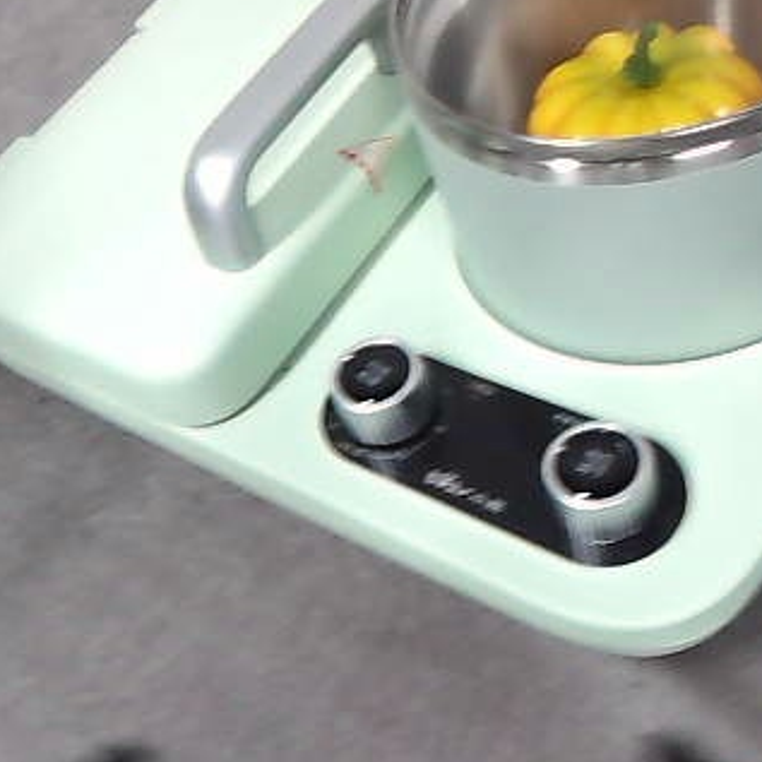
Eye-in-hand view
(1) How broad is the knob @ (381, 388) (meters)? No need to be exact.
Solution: 0.03 meters.
